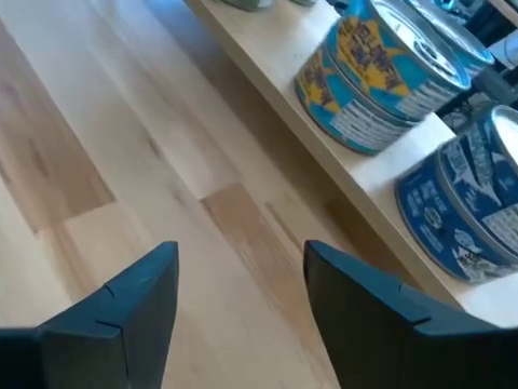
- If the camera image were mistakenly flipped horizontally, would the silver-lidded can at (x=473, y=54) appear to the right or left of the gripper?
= left
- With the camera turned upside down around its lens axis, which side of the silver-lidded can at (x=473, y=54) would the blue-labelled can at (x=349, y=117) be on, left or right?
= right
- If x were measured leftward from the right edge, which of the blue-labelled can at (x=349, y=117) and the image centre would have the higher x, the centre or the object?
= the centre
